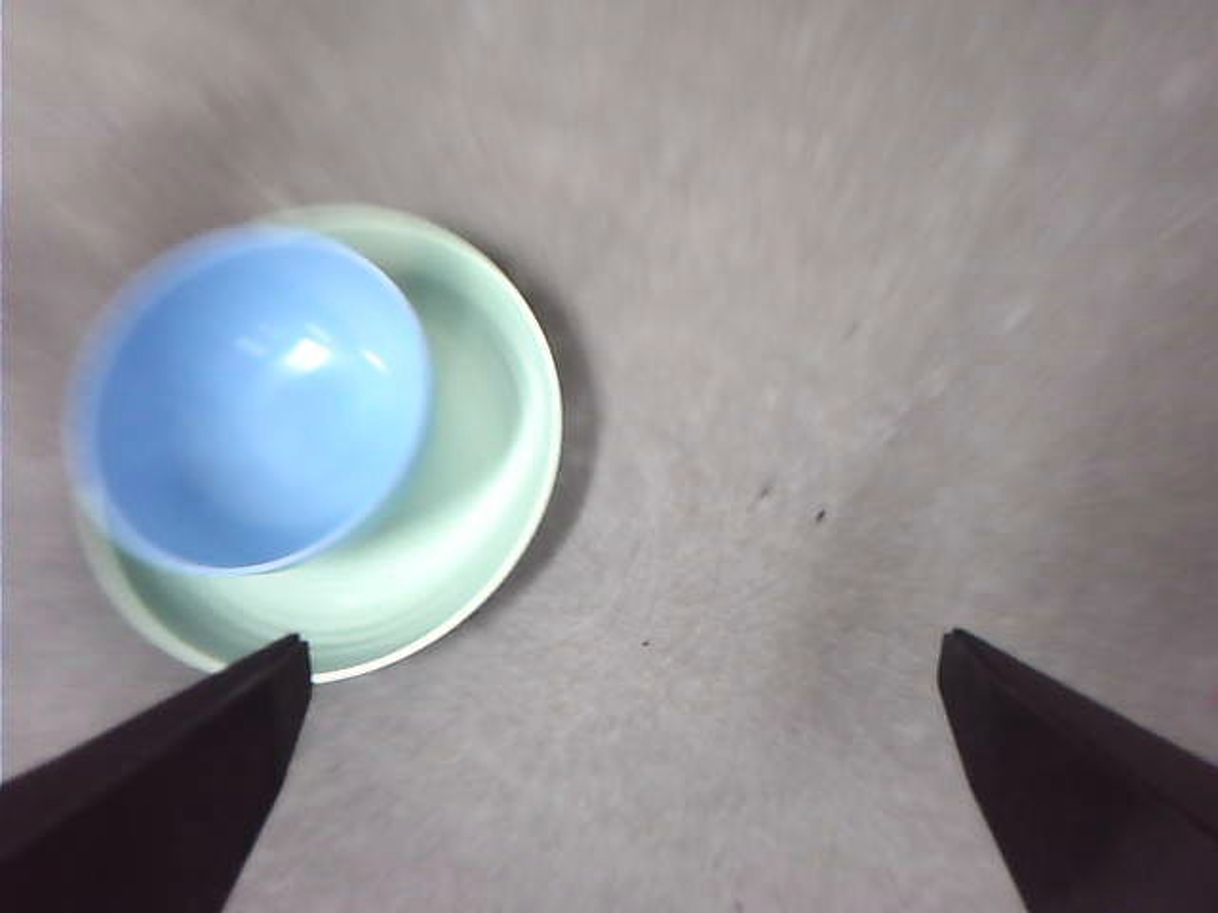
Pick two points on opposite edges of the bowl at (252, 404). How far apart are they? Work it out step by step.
Physical span ≈ 13.2 cm
Edges: (250, 227), (250, 571)
Apparent span = 571 - 227 = 344 px
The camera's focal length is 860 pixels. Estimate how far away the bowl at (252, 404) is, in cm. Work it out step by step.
Distance from the camera = focal length * physical span / apparent span = 860 * 13.2 / 344 = 33.0 cm
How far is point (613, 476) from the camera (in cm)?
35.8
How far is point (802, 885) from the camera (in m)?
0.31
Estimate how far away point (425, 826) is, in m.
0.33
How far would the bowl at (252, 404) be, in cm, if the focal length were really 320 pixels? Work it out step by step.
Distance from the camera = focal length * physical span / apparent span = 320 * 13.2 / 344 = 12.3 cm
